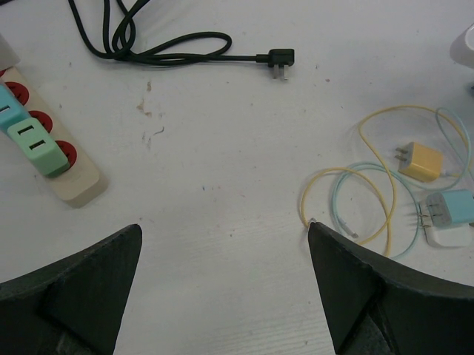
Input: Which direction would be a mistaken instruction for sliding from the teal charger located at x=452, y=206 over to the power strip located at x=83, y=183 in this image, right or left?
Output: right
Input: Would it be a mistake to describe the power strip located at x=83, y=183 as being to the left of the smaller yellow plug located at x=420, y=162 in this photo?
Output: no
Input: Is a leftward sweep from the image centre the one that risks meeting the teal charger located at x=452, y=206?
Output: no
